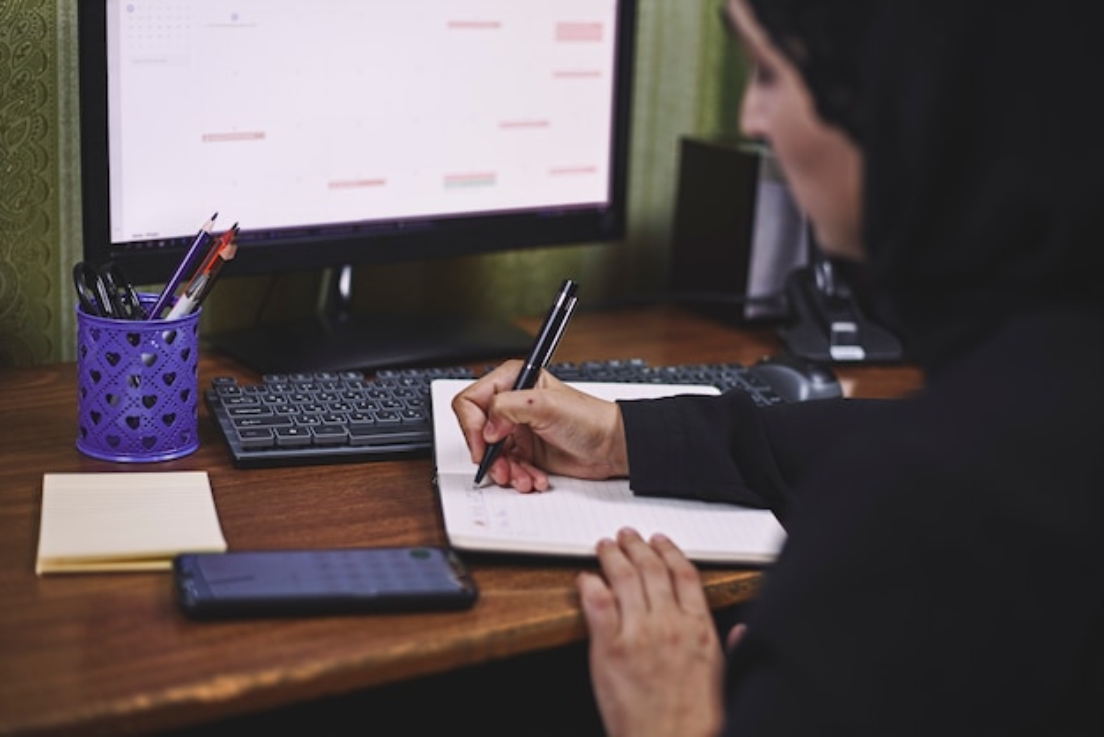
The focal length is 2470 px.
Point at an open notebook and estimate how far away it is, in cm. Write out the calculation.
Pixel: (582, 503)
Endpoints: (438, 475), (783, 538)
Apparent span = sqrt((783 - 438)^2 + (538 - 475)^2) = 351 px
Actual span ≈ 21.2 cm
Distance = focal length * actual span / apparent span = 2470 * 21.2 / 351 = 149.2 cm
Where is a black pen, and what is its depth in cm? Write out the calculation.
Pixel: (538, 357)
Endpoints: (477, 485), (574, 282)
Apparent span = sqrt((574 - 477)^2 + (485 - 282)^2) = 225 px
Actual span ≈ 14.4 cm
Distance = focal length * actual span / apparent span = 2470 * 14.4 / 225 = 158.1 cm
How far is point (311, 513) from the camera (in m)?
1.490
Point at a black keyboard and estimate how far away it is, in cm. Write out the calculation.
Pixel: (395, 408)
Endpoints: (221, 429), (766, 381)
Apparent span = sqrt((766 - 221)^2 + (429 - 381)^2) = 547 px
Actual span ≈ 35.7 cm
Distance = focal length * actual span / apparent span = 2470 * 35.7 / 547 = 161.2 cm
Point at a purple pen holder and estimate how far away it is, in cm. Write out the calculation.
Pixel: (138, 387)
Endpoints: (138, 461), (140, 295)
Apparent span = sqrt((140 - 138)^2 + (461 - 295)^2) = 166 px
Actual span ≈ 10.4 cm
Distance = focal length * actual span / apparent span = 2470 * 10.4 / 166 = 154.7 cm
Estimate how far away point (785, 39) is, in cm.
126.1
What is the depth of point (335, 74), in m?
1.742
